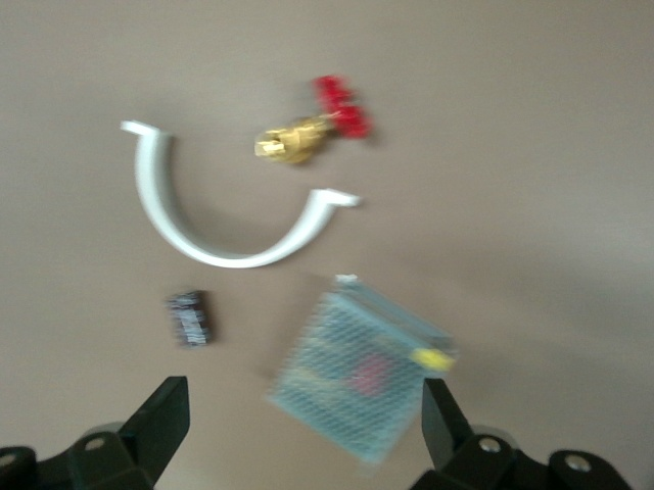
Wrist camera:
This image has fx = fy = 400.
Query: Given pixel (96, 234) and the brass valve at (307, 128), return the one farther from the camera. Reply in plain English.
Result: Pixel (96, 234), it's more distant.
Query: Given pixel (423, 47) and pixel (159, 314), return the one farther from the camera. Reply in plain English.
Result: Pixel (159, 314), it's more distant.
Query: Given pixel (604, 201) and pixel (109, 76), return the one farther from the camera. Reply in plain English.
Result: Pixel (109, 76), it's more distant.
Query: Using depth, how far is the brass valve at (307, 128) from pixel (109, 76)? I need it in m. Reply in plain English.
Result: roughly 0.195 meters
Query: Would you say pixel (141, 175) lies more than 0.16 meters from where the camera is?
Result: Yes
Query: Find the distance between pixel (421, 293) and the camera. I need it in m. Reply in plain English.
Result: 0.323 meters or so.
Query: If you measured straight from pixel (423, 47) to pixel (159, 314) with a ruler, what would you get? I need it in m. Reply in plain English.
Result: It comes to 0.324 meters.
